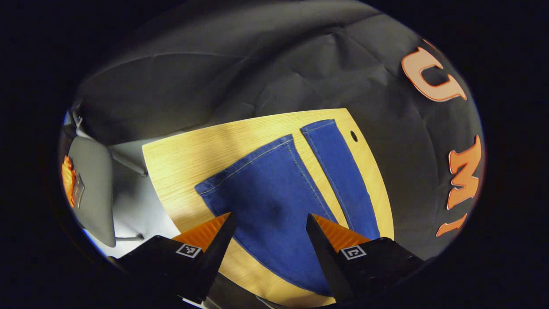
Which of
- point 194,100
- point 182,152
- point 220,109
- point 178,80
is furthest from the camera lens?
point 220,109

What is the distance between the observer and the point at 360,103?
1.912 ft

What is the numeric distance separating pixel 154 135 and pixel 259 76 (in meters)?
0.70

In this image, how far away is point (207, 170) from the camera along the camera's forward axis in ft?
0.57

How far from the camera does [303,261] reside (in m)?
0.18

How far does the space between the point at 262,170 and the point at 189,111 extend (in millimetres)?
645

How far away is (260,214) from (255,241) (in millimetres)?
49

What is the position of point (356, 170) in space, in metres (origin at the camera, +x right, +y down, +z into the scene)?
(0.271, 0.057, 0.410)

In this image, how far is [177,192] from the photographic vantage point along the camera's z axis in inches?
5.53

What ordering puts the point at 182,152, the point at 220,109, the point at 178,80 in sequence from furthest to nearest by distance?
the point at 220,109
the point at 178,80
the point at 182,152

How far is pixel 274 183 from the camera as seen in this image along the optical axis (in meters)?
0.23

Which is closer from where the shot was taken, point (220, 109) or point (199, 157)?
point (199, 157)

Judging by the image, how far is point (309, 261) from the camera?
188mm

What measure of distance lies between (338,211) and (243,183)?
0.25 m

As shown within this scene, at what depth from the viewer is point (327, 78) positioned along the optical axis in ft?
1.95

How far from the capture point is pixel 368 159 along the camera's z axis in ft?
1.78

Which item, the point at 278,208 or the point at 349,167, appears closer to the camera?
the point at 278,208

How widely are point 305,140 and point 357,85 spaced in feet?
1.79

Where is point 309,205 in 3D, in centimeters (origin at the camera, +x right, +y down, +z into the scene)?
(6.7, 11.1, 24.8)

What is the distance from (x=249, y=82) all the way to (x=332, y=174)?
635 mm

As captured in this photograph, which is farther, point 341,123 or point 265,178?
point 341,123

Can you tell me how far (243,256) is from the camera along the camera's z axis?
0.15 metres

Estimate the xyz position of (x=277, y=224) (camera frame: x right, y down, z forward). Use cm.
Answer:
(0.5, 12.5, 19.7)
